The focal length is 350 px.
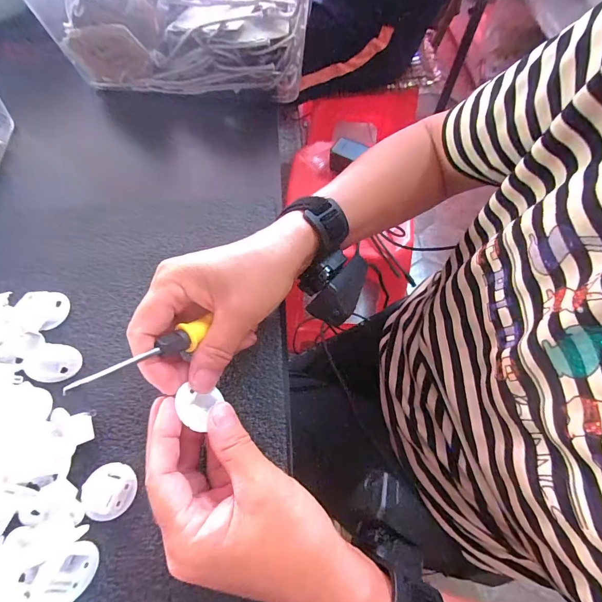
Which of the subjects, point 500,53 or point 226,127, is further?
point 500,53

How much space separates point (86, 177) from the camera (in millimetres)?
474

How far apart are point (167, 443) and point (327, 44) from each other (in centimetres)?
98.4

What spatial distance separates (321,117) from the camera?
3.057 feet

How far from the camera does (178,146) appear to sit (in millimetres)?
487

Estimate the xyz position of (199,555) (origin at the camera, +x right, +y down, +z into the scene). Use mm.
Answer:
(-49, 125, 177)

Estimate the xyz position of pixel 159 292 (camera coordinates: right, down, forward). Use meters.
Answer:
(-0.083, -0.005, 0.213)

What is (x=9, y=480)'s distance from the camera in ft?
0.762

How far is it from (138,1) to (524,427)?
51.8 cm

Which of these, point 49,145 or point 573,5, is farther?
point 573,5

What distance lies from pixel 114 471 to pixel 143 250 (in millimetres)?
179

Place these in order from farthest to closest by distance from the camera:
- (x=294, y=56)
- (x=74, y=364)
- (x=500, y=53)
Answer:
(x=500, y=53)
(x=294, y=56)
(x=74, y=364)

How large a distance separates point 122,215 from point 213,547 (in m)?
0.467

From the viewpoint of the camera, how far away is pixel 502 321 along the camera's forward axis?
10.06 inches

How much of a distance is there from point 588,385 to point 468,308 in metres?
0.103

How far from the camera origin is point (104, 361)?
0.285 metres

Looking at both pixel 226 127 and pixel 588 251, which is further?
pixel 226 127

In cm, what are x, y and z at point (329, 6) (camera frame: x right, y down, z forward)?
(6.5, -63.1, 75.5)

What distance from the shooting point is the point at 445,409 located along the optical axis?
1.013 feet

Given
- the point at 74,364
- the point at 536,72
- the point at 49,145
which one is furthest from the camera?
the point at 49,145

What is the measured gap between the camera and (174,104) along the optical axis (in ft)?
1.444

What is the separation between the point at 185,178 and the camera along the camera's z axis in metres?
0.522

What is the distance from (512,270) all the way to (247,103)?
1.180ft
